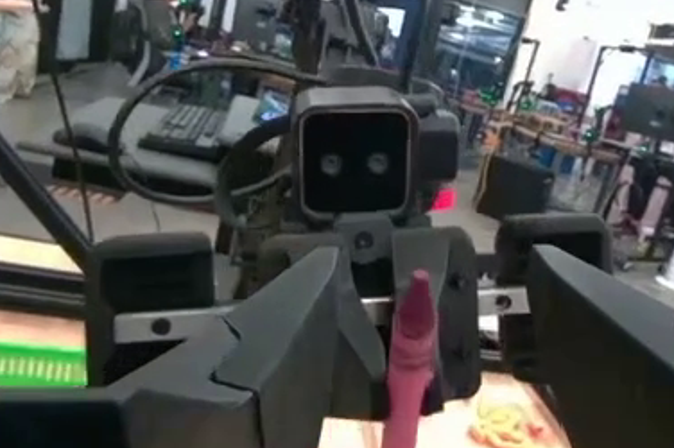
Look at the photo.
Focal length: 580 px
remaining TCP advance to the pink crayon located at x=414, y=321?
about 0.008 m
